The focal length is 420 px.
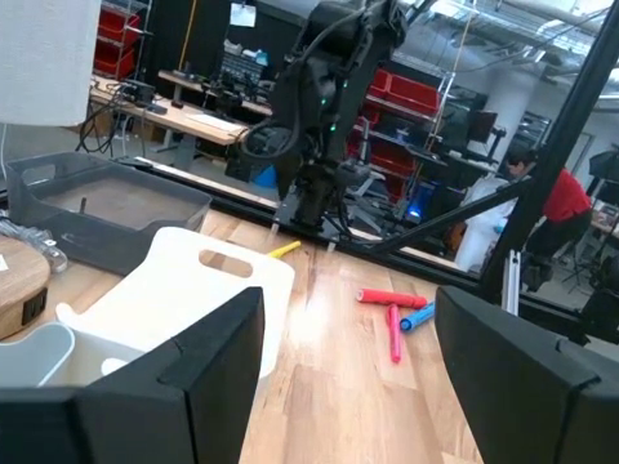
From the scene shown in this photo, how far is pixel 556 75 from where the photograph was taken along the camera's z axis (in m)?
4.53

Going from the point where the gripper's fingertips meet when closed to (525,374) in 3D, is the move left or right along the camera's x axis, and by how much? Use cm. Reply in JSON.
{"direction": "right", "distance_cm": 2.4}

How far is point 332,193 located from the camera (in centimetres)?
75.2

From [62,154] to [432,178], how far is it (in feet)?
12.78

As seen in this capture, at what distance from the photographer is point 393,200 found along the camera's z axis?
4.47m

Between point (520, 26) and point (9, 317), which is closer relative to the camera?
point (9, 317)

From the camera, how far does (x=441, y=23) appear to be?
4648 millimetres

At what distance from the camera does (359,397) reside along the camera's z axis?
39.9cm

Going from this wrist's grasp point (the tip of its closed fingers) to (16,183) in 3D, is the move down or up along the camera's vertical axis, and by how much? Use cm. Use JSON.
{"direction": "up", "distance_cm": 7.0}

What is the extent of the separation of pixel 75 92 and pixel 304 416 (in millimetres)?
309

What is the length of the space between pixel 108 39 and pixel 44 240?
507.3cm

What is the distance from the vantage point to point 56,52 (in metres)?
0.27

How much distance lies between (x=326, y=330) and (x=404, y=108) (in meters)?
4.42

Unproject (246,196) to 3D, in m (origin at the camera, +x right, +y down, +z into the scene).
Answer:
(-0.126, -0.072, 0.853)

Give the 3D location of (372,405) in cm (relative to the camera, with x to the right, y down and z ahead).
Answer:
(6.0, 16.6, 39.5)

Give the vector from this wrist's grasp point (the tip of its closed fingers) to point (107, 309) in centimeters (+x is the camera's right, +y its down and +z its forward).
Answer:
(-15.7, 3.6, 19.1)

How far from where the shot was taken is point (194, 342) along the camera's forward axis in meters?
0.07

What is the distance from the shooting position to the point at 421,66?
184.19 inches

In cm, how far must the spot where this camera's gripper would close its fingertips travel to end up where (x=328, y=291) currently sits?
49.2

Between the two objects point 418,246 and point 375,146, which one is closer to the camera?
point 418,246

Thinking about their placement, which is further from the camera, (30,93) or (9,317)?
(9,317)

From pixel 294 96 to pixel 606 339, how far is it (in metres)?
0.78

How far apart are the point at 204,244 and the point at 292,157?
0.686 ft

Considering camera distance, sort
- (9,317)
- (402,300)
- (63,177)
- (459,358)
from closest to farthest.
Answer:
1. (459,358)
2. (9,317)
3. (63,177)
4. (402,300)

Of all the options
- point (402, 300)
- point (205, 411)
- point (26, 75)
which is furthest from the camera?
point (402, 300)

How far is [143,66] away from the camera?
4.71 m

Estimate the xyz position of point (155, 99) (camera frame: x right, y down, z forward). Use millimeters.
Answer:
(-840, -721, 2293)
